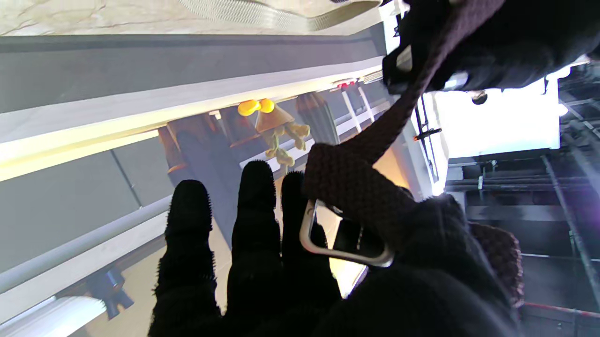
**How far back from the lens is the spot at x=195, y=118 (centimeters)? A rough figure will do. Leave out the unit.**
42

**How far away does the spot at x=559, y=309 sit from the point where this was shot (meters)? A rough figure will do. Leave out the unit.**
2.16

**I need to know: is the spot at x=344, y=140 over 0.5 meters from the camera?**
yes

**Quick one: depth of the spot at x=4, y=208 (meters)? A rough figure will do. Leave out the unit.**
0.26

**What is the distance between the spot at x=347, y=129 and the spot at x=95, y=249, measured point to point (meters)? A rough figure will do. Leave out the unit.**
0.63

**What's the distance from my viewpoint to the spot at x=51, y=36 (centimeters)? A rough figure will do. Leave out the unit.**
31

